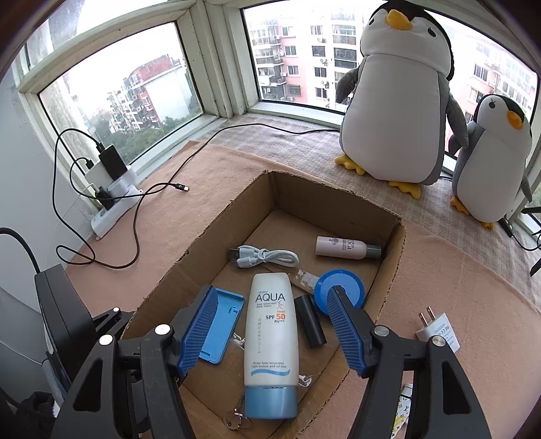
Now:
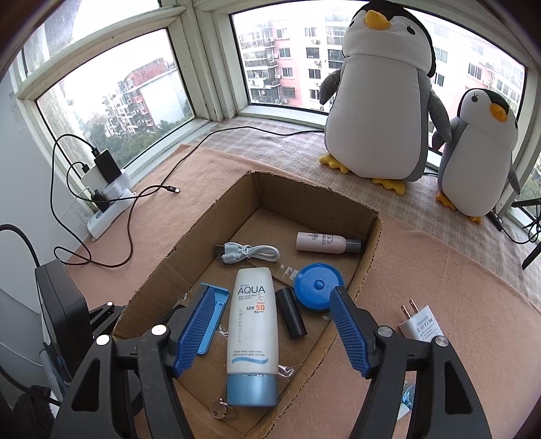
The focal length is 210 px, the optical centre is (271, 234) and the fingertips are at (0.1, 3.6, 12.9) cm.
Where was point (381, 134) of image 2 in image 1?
[400, 136]
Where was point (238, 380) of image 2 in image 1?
[257, 392]
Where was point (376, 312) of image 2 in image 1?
[394, 319]
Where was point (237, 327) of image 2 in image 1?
[256, 337]
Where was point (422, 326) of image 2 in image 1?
[439, 334]
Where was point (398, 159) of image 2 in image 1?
[416, 163]
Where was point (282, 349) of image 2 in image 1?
[301, 359]
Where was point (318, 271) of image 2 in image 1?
[338, 278]
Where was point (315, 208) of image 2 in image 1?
[336, 212]
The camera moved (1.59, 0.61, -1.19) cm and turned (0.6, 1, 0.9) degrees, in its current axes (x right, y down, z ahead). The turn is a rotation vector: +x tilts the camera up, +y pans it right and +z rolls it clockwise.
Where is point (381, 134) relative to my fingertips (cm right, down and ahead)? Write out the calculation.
Match in image 1: (400, 136)
Lens distortion: too large to triangulate
Depth by eye ≈ 23.7 cm
Right of the camera ≈ 15.3 cm
Down from the camera ≈ -14.0 cm
Offset = (right, down, depth) - fingertips = (15.3, -14.0, 23.7) - (0.1, 3.6, 12.9) = (15.2, -17.6, 10.8) cm
Would closing now pinch that exact spot? no
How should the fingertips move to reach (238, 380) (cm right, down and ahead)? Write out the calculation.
Match in image 1: (257, 392)
Lens distortion: too large to triangulate
Depth by eye ≈ 14.0 cm
Right of the camera ≈ -2.7 cm
Down from the camera ≈ 11.9 cm
Offset = (right, down, depth) - fingertips = (-2.7, 11.9, 14.0) - (0.1, 3.6, 12.9) = (-2.8, 8.3, 1.1) cm
Would closing now pinch that exact spot? no
